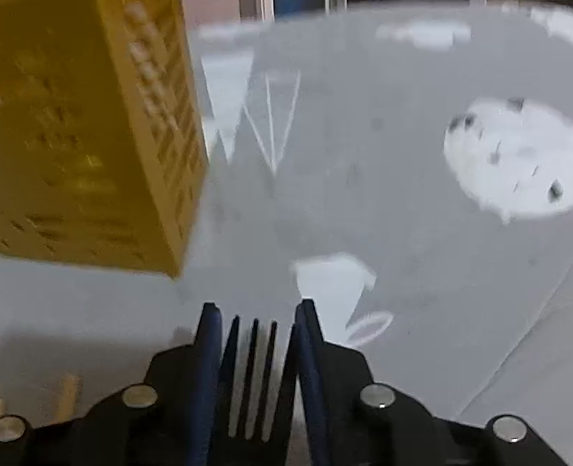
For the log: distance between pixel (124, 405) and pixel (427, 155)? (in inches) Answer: 7.8 in
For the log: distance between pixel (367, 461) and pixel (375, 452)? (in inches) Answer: 0.1 in
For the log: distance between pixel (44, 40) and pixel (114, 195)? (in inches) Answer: 2.5 in
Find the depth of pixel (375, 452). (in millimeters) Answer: 70 mm
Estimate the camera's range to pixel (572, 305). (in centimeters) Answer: 16.7 cm
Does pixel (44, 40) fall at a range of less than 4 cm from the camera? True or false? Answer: False
